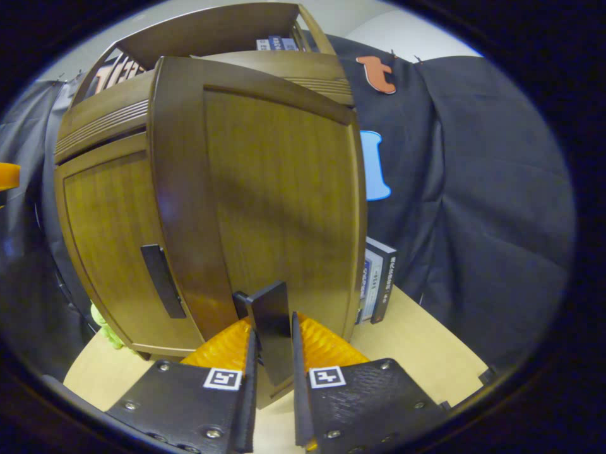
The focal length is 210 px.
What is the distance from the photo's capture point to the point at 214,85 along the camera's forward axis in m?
0.08

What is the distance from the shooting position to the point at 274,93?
101 mm

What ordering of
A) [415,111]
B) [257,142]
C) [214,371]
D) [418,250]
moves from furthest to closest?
[418,250] → [415,111] → [257,142] → [214,371]

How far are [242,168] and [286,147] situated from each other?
0.113 feet

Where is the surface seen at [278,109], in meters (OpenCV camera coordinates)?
(-0.013, -0.086, 0.109)

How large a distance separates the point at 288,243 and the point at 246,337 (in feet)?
0.24

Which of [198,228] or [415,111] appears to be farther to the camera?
[415,111]

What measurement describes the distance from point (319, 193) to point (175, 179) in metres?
0.10

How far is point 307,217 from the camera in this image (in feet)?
0.46

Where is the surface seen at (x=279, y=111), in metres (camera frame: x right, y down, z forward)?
(-0.012, -0.084, 0.110)

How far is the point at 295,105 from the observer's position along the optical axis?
115 millimetres

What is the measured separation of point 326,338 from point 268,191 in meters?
0.10

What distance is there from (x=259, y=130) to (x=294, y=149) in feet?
0.09

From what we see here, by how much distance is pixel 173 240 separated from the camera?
0.08 metres

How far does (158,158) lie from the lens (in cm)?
6.8

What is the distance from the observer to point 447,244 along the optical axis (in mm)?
740

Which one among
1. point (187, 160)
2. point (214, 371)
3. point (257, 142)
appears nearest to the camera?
point (214, 371)

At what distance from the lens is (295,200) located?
131 mm

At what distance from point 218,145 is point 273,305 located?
0.348 ft

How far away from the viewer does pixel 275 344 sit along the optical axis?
0.355 feet

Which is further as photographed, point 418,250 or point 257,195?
point 418,250

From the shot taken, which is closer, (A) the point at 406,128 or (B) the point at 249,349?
(B) the point at 249,349

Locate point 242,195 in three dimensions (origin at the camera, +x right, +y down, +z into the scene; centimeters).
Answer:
(-3.3, -2.0, 10.7)
